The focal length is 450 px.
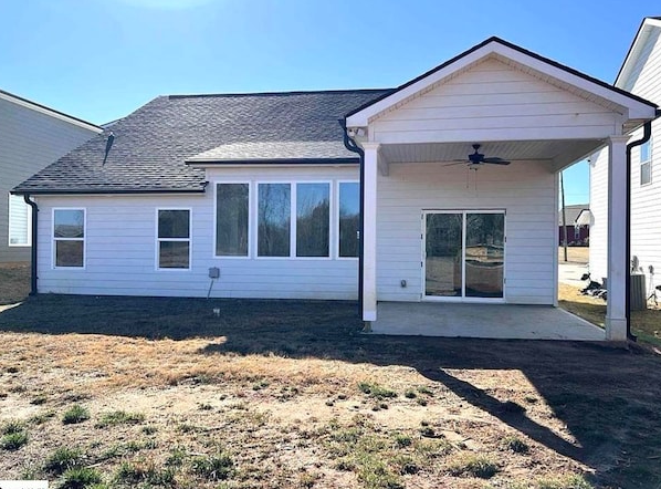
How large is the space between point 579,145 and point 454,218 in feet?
10.9

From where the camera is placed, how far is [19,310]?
9964 millimetres

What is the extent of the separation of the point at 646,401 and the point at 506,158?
6.77 meters

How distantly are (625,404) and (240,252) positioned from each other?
8.83 metres

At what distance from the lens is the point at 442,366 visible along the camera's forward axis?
5.78 m

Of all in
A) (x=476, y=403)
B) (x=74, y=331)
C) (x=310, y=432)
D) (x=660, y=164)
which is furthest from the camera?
(x=660, y=164)

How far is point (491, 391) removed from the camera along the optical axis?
16.0 ft

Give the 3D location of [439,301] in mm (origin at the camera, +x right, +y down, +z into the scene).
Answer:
(2648, 1381, 10918)

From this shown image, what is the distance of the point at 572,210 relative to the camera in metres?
55.7

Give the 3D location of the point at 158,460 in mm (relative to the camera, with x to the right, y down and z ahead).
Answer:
(-1250, 1571, 3315)

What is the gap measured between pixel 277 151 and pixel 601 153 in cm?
1139

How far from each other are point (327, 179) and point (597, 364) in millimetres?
6993

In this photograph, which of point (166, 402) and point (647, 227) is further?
point (647, 227)

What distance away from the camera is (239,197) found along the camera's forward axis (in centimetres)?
1141

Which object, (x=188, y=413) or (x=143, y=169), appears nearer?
(x=188, y=413)

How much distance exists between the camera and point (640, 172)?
12.8 metres

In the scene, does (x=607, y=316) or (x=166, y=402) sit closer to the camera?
(x=166, y=402)

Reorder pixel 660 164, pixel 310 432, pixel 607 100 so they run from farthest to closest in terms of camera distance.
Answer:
pixel 660 164 > pixel 607 100 > pixel 310 432

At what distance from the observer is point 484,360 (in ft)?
20.0

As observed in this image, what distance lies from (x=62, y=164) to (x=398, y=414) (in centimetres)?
1274

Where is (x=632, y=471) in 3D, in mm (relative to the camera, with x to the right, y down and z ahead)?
(2137, 1605, 3164)

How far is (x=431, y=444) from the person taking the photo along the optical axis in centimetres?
358

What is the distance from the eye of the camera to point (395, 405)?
4449mm
